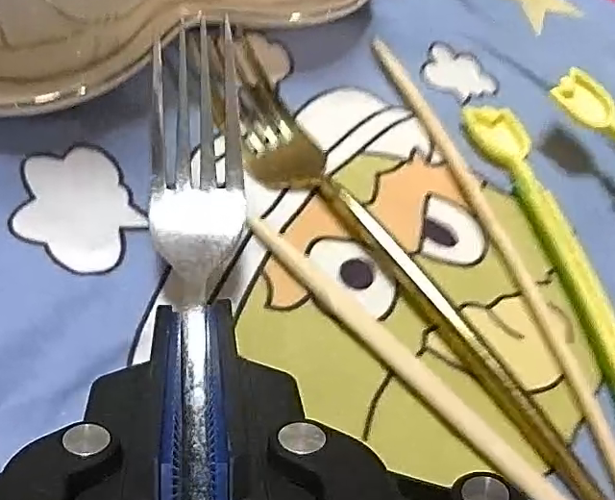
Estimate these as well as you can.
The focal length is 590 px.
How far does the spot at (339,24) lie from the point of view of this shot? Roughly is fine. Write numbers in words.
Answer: Twenty-three centimetres
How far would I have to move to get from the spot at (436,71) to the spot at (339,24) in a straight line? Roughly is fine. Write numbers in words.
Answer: Four centimetres
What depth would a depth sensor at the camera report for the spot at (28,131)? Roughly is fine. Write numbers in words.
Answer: Seventeen centimetres
